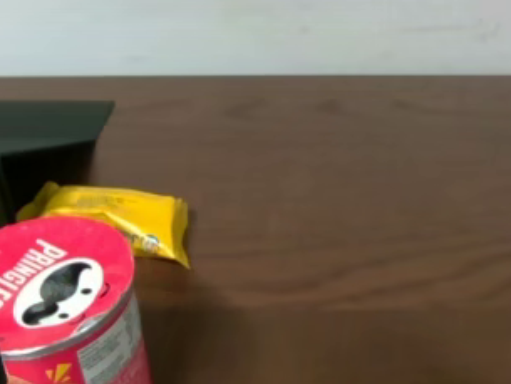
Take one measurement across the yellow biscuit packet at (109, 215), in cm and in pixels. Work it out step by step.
True size ≈ 10.3 cm
Edge pixels: (36, 198), (183, 233)
Size in pixels = √((183 - 36)² + (233 - 198)²) = 151 px
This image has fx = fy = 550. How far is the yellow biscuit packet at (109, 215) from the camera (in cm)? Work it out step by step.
Depth = focal length × true size / size in pixels = 550 × 10.3 / 151 = 37.5 cm
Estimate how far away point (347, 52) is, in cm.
58.7
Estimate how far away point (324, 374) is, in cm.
28.1
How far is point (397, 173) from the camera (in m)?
0.444
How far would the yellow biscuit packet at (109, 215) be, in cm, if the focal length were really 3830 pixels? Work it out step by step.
Depth = focal length × true size / size in pixels = 3830 × 10.3 / 151 = 261.3 cm
